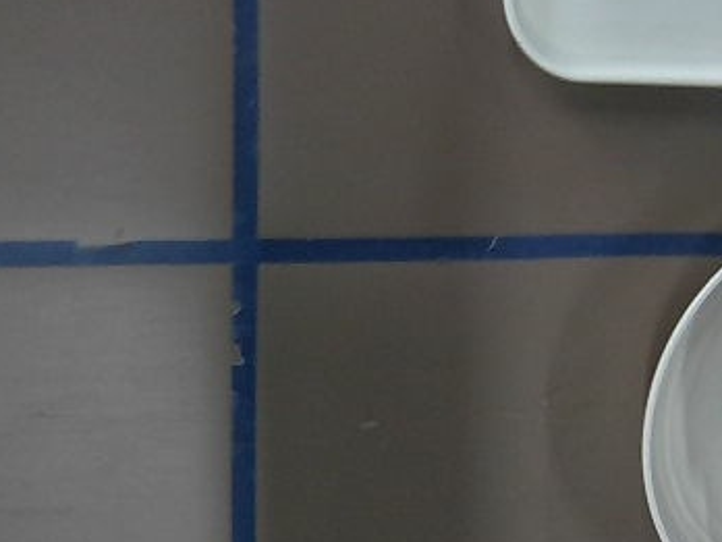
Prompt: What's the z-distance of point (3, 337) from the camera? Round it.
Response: about 15 inches

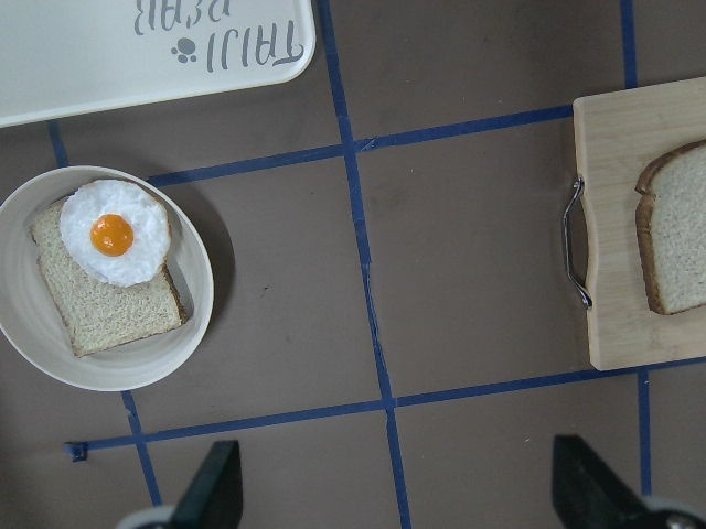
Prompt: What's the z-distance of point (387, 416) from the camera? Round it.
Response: about 19 inches

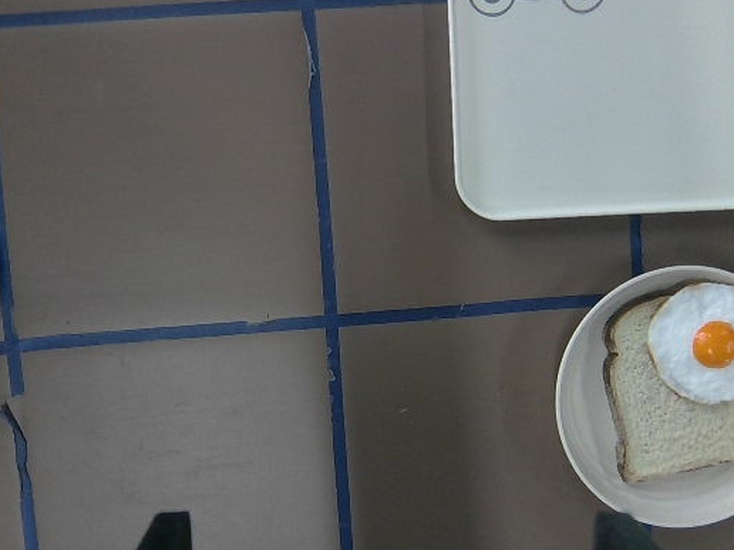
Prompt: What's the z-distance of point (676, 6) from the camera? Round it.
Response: about 20 inches

